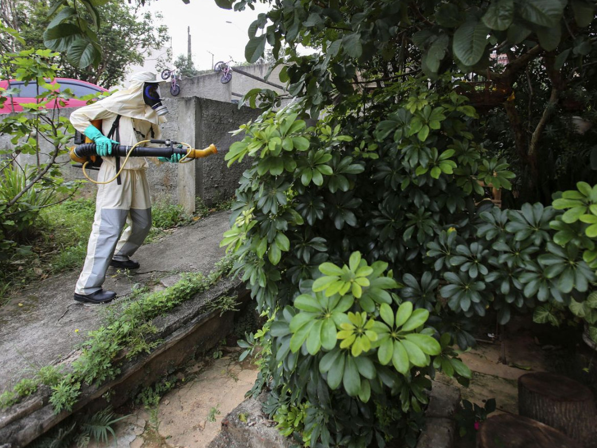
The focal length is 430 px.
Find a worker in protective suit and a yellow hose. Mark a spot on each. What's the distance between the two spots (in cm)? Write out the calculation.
Worker in protective suit: at (127, 186), depth ≈ 321.0 cm
Yellow hose: at (147, 141), depth ≈ 320.3 cm
Offset across the image ≈ 37.1 cm
Depth offset = 321.0 - 320.3 = 0.7 cm
Straight-line distance = sqrt(offset across the image^2 + depth offset^2) = sqrt(37.1^2 + 0.7^2) = 37.1 cm
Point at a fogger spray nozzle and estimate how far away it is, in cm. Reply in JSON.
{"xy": [139, 151], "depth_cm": 315.2}
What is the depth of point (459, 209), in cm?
193.2
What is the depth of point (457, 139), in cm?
201.9
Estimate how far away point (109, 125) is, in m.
3.246
